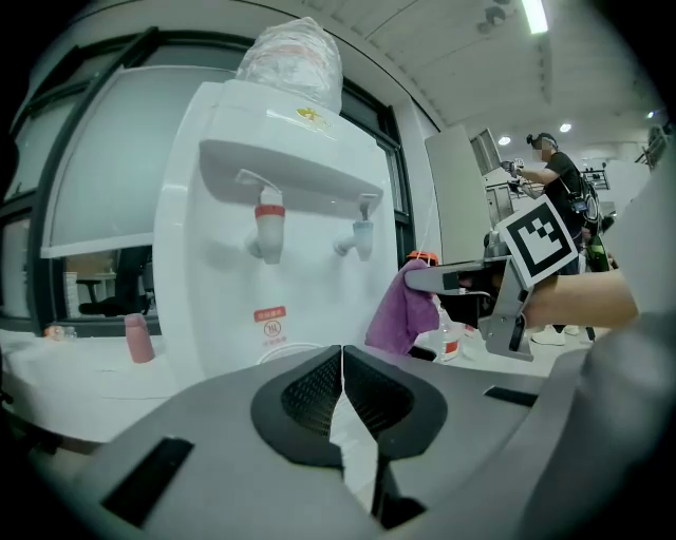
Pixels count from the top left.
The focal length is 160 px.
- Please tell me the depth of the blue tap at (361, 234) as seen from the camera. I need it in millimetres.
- 178 mm
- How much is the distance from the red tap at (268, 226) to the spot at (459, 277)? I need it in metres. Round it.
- 0.19 m
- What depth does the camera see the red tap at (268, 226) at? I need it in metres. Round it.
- 0.11 m
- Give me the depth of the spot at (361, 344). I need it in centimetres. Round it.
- 23 cm
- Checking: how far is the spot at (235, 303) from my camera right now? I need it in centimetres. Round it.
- 14 cm
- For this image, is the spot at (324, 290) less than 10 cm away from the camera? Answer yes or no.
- no
